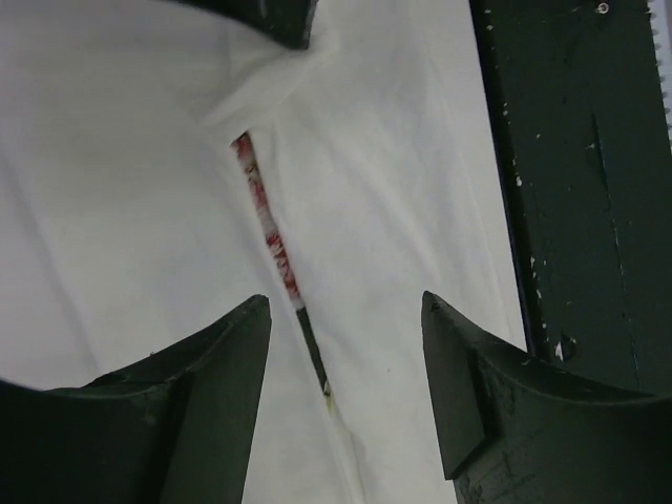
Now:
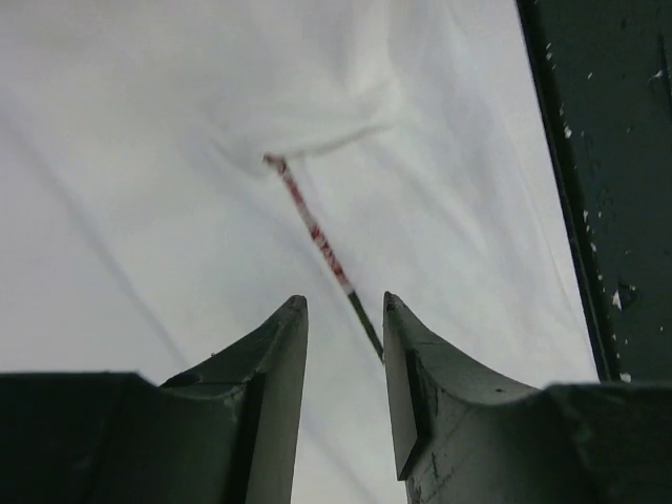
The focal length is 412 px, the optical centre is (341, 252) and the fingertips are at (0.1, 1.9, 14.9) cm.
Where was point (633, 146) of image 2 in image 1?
[573, 204]
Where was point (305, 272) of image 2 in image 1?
[254, 278]
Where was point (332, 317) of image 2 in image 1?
[276, 332]
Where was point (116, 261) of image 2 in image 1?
[45, 236]
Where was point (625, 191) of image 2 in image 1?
[566, 244]
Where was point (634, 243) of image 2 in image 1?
[575, 295]
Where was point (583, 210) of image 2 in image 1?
[530, 256]
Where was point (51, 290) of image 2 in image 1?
out of view
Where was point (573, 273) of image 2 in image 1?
[520, 319]
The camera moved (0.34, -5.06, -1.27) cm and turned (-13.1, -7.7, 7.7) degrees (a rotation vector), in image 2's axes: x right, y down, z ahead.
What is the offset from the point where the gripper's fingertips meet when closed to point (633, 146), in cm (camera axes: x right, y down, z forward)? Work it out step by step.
Match in image 1: (573, 204)
Lens distortion: small
Without the rotation = (573, 204) rotated by (13.1, 7.7, -7.7) degrees = (655, 54)
Disparity in y = 54 − 146 = -92 px
Pixels from centre = 54 − 252 = -198 px
Depth = (focal length × move down − pixels from centre × move ahead) ÷ disparity = (412 × (-5.06) − (-198) × (-1.27)) ÷ (-92) = (-2084.72 − 251.46) ÷ (-92) = -2336.18 ÷ (-92) = 25.4 cm
Right of the camera ≈ 18.3 cm
Down from the camera ≈ -6.6 cm
From the fingertips = (right, down, depth) − fingertips = (18.3, -6.6, 25.4) − (0.1, 1.9, 14.9) = (18.2, -8.5, 10.5) cm
Between the fingers? no
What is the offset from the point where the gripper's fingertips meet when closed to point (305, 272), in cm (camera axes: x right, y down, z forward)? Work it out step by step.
Match in image 1: (254, 278)
Lens distortion: small
Without the rotation = (254, 278) rotated by (13.1, 7.7, -7.7) degrees = (308, 191)
Disparity in y = 191 − 272 = -81 px
Pixels from centre = 191 − 252 = -61 px
Depth = (focal length × move down − pixels from centre × move ahead) ÷ disparity = (412 × (-5.06) − (-61) × (-1.27)) ÷ (-81) = (-2084.72 − 77.47) ÷ (-81) = -2162.19 ÷ (-81) = 26.7 cm
Right of the camera = (x − centre x) × depth ÷ focal length = (305 − 341) × 26.7 ÷ 412 = -2.3 cm
Down from the camera = (y − centre y) × depth ÷ focal length = (272 − 252) × 26.7 ÷ 412 = 1.3 cm
From the fingertips = (right, down, depth) − fingertips = (-2.3, 1.3, 26.7) − (0.1, 1.9, 14.9) = (-2.4, -0.6, 11.8) cm
Between the fingers? no
